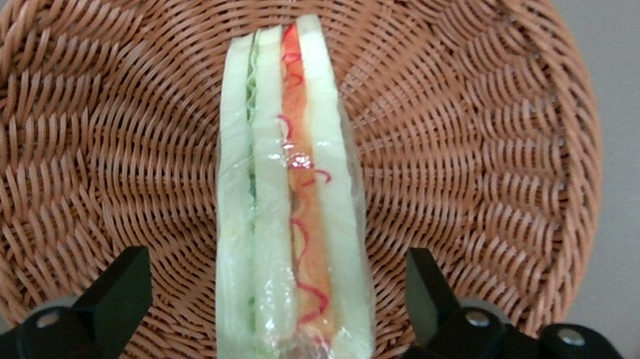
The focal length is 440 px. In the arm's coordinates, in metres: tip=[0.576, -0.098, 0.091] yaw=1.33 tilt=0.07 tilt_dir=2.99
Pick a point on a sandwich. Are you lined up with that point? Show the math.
Sandwich: at (289, 210)
Spot straight below the gripper: (281, 254)
Offset right in the picture ≈ 0.005 m
Offset up in the picture ≈ 0.023 m
Picture right, in the arm's axes = (cos(yaw), sin(yaw)) = (cos(1.33), sin(1.33)) = (0.238, 0.971)
Picture up, in the arm's axes = (-sin(yaw), cos(yaw)) = (-0.971, 0.238)
Move = offset right · picture right + offset up · picture up = 0.005 · (0.238, 0.971) + 0.023 · (-0.971, 0.238) = (-0.021, 0.010) m
Goal = tip + move = (0.576, -0.098) + (-0.021, 0.010) = (0.555, -0.088) m
Length of the move = √((-0.021)² + 0.010²) = 0.023 m
Lined up (within 0.02 m)? 0.023 ≥ 0.02, so no
